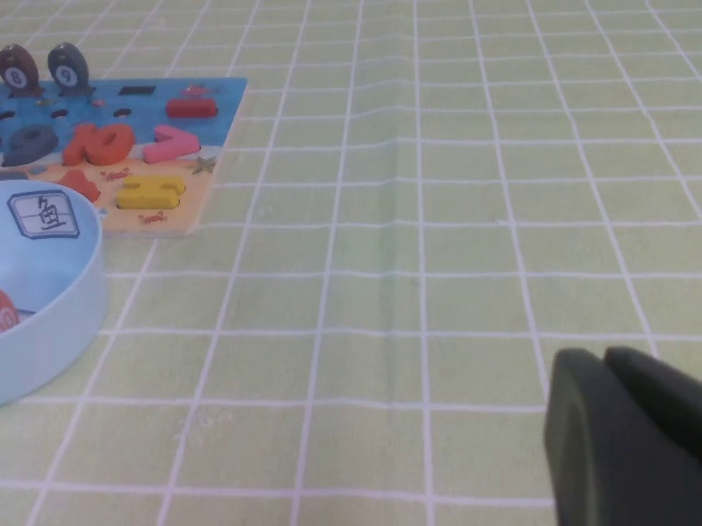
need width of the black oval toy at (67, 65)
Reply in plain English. To fit around the black oval toy at (67, 65), the fingers should spread 0.028 m.
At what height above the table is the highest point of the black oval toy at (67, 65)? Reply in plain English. The top of the black oval toy at (67, 65) is 0.041 m above the table.
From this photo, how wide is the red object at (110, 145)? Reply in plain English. A gripper closing on the red object at (110, 145) needs an opening of about 0.039 m.
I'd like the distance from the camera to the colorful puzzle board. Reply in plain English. The range from the camera to the colorful puzzle board is 0.469 m.
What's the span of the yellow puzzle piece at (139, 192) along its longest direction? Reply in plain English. In the real world, the longest dimension of the yellow puzzle piece at (139, 192) is about 0.035 m.
